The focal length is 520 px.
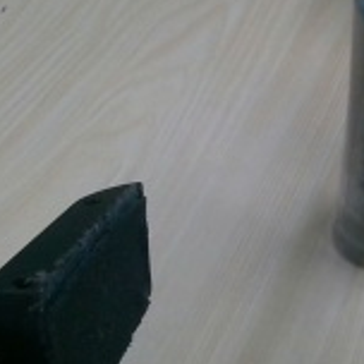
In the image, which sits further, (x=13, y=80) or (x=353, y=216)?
(x=13, y=80)

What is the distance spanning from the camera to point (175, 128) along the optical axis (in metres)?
0.282

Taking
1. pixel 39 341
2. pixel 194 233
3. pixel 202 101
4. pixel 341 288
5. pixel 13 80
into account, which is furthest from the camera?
pixel 13 80

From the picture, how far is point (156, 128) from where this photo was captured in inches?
11.15

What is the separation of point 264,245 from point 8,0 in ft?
0.736

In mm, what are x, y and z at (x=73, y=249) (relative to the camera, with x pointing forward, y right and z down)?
(76, -14, 9)

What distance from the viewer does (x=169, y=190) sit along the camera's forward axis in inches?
10.33

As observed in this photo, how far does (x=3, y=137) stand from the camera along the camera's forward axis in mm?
290

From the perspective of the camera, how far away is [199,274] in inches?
9.36

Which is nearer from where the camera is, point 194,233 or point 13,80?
point 194,233

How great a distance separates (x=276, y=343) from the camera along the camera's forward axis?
21.6cm

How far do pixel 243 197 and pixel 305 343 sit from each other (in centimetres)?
7.6

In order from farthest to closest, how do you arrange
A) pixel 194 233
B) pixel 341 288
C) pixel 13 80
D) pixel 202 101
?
pixel 13 80 → pixel 202 101 → pixel 194 233 → pixel 341 288

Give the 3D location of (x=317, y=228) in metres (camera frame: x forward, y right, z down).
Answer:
(0.242, 0.064, 0.022)

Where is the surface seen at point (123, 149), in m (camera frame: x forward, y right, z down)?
(0.278, -0.028, -0.016)

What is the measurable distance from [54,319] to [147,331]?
0.165 metres

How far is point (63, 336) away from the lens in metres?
0.071

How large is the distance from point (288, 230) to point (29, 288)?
18.7 centimetres

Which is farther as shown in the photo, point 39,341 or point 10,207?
point 10,207

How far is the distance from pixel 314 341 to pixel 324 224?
0.185 feet

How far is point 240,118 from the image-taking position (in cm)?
28.1

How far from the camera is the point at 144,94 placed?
296mm

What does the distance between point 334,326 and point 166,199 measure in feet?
0.326
